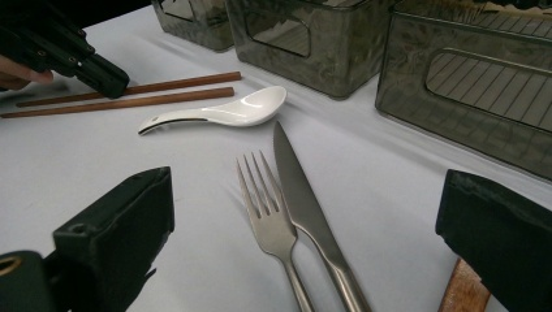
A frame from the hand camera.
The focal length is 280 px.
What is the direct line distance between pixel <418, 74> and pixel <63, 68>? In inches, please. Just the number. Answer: 12.0
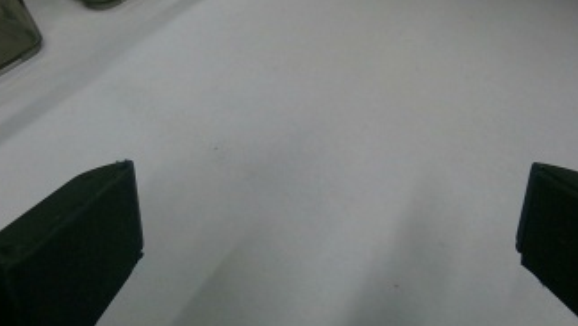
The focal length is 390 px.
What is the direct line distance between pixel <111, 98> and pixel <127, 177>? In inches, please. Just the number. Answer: 3.9
